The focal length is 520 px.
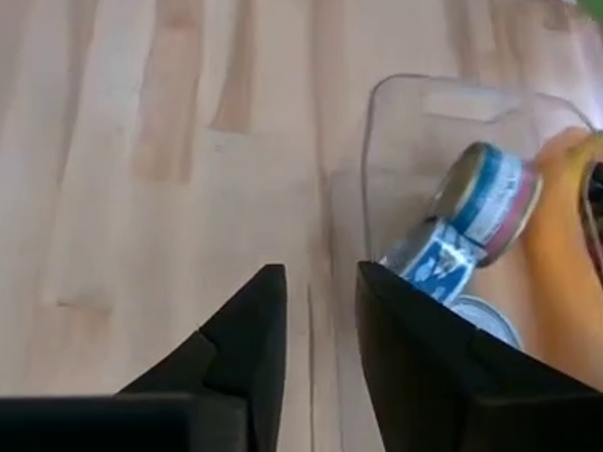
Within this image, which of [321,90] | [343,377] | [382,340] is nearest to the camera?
[382,340]

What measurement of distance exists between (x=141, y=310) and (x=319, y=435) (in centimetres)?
14.0

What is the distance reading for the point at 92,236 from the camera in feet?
1.13

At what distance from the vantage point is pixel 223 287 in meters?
0.36

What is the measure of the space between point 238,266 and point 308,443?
123mm

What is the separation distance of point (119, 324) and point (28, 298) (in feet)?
0.19

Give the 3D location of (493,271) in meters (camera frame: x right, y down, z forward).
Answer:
(0.151, 0.036, 0.419)

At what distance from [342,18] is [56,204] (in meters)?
0.30

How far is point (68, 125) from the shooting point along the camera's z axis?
367 millimetres

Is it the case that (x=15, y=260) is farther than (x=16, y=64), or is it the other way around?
(x=16, y=64)

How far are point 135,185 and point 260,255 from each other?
10.2cm

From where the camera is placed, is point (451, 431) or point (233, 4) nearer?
point (451, 431)

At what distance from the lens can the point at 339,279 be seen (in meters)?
0.38

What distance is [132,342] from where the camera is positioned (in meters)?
0.33

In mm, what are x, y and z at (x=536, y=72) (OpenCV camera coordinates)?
(235, -154, 523)

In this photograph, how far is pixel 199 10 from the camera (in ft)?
1.43

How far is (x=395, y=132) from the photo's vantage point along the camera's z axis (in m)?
0.45

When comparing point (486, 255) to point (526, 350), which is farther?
point (526, 350)

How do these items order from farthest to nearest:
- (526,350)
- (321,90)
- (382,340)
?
1. (321,90)
2. (526,350)
3. (382,340)

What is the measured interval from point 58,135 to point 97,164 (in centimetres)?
3.5

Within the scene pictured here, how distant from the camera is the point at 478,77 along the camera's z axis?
19.58 inches

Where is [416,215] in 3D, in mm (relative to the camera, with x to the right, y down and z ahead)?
(91, -9, 422)

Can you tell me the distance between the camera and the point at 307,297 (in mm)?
372
